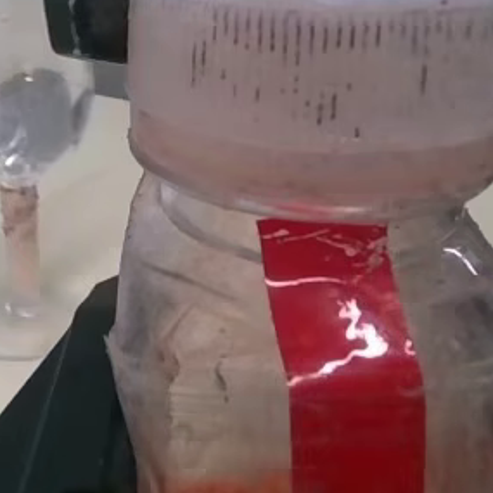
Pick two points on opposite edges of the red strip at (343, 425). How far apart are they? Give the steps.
True size ≈ 1.1 cm
Edge pixels: (291, 431), (424, 418)
Size in pixels = sqrt((424 - 291)^2 + (431 - 418)^2) = 134 px
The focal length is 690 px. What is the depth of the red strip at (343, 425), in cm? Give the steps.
Distance = focal length * true size / size in pixels = 690 * 1.1 / 134 = 5.7 cm
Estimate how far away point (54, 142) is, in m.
0.303
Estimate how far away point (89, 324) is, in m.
0.076
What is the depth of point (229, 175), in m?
0.061
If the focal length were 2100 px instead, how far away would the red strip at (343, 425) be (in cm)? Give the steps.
Distance = focal length * true size / size in pixels = 2100 * 1.1 / 134 = 17.2 cm
